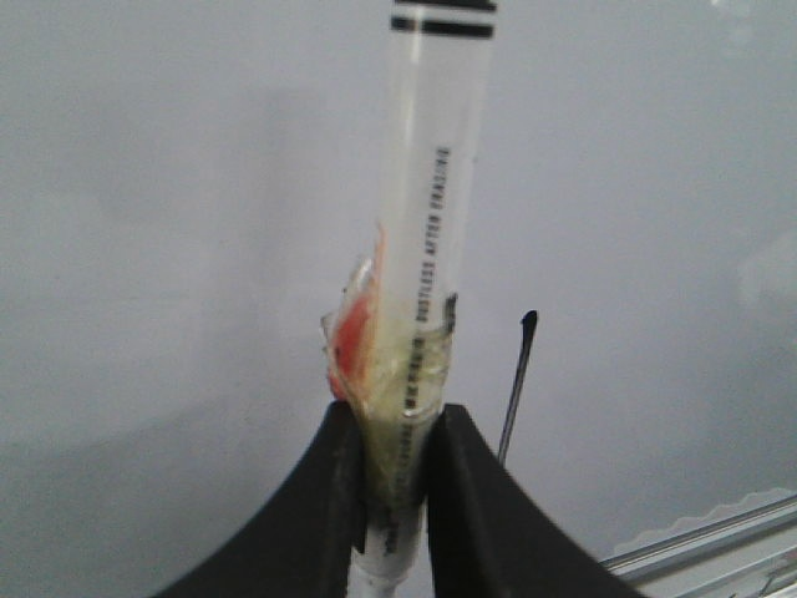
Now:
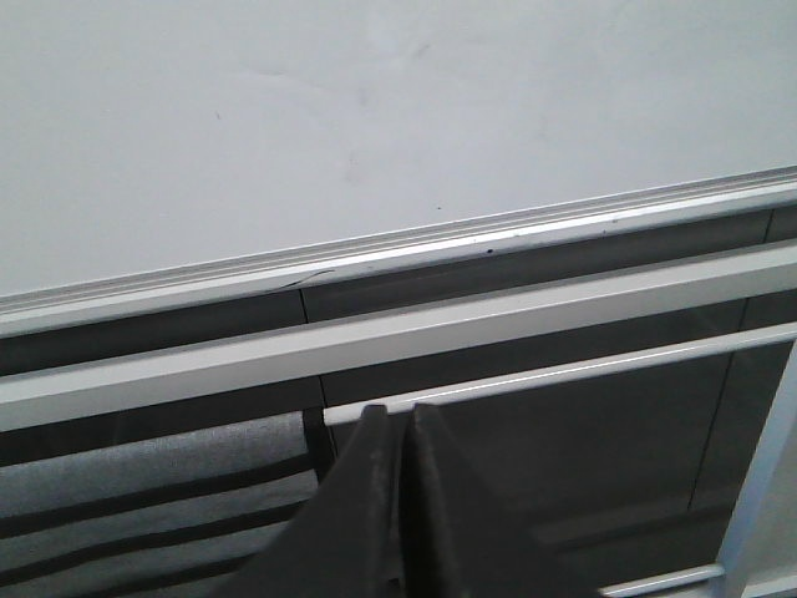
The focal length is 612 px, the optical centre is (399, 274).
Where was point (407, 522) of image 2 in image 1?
on the gripper
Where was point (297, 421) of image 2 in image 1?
out of view
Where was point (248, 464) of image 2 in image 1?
out of view
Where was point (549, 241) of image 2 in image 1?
out of view
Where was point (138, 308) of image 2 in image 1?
out of view
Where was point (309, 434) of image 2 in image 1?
out of view
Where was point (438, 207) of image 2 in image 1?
out of view
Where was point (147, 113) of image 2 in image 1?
out of view
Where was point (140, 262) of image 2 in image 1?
out of view
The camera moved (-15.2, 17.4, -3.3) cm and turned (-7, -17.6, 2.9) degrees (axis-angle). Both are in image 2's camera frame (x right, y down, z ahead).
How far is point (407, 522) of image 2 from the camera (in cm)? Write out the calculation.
In image 1: it moves with the camera, so can't triangulate
Depth ≈ 9.4 cm
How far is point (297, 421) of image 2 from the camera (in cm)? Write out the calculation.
In image 1: out of view, so can't triangulate
Depth ≈ 33.5 cm
